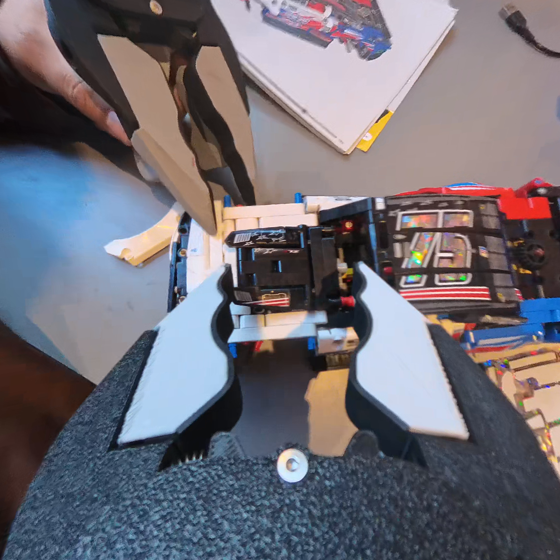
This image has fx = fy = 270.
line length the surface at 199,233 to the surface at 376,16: 29.2 centimetres.
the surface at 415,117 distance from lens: 25.6 centimetres.
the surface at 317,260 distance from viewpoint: 16.9 centimetres.
